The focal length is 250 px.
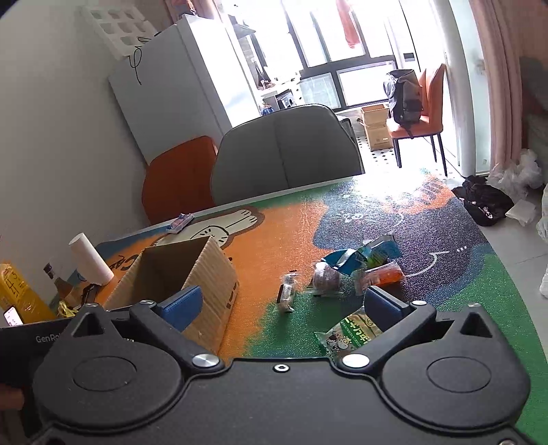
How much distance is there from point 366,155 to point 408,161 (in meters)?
0.50

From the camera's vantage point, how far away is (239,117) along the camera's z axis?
1.09m

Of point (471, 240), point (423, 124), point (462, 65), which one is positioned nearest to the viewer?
point (471, 240)

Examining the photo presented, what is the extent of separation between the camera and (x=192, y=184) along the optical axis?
39.88 inches

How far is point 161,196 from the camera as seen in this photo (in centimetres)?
103.3

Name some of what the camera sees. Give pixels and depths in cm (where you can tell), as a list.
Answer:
- blue pouch (346, 259): 30.2 cm
- green-and-white snack bag (349, 334): 24.0 cm
- bar (286, 294): 32.1 cm
- yellow bottle (17, 294)
- sachet (326, 279): 31.2 cm
- box (202, 274): 29.4 cm

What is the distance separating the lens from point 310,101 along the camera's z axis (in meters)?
2.93

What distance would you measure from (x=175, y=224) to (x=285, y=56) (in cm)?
286.4

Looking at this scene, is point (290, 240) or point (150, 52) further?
point (150, 52)

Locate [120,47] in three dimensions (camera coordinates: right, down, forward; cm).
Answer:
(-78.3, -86.6, 81.7)

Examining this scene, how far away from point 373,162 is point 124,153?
6.675ft

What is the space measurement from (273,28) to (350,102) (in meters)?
1.36

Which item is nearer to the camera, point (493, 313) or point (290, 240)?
point (493, 313)

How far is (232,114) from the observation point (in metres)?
1.01

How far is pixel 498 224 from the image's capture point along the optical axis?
3.702 ft

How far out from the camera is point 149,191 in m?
1.03

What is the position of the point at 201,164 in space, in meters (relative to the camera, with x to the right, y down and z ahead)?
(-0.322, -0.246, 0.973)

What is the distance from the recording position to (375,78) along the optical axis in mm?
2586
